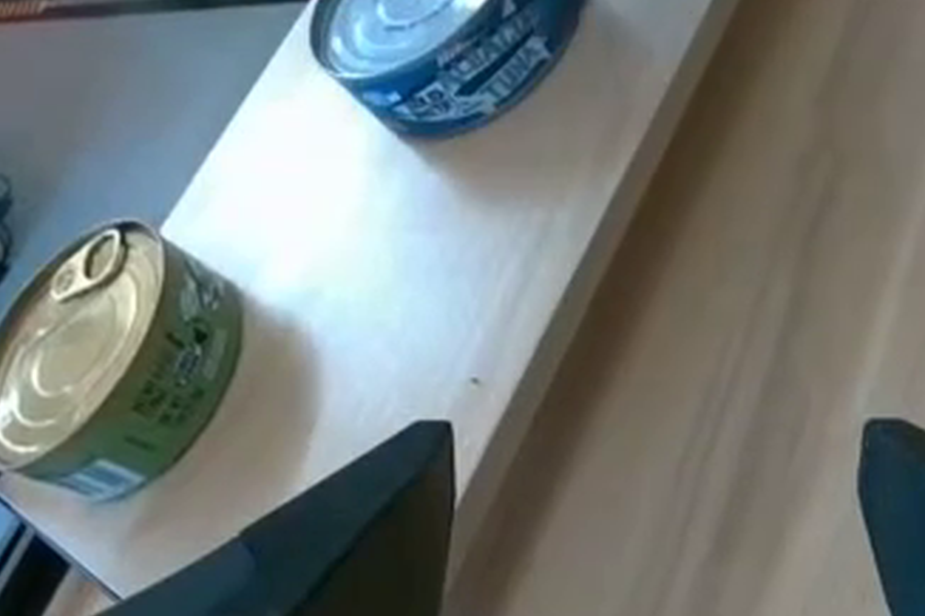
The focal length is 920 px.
Q: Across and up/down, how far is the blue-labelled albacore tuna tin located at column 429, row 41 from where the TCP is pointing? No need to be exact.
A: 6 cm to the left; 4 cm up
Q: How much more forward travel do the fingers need to be level with the blue-labelled albacore tuna tin? No need to be exact.
A: 18 cm
Q: Looking down the gripper's axis, how far ahead of the tips is the gold-lidded can? No need to be exact.
A: 15 cm
Q: how far left-right is the gold-lidded can relative to the hand
No need to be exact.
A: 15 cm to the left
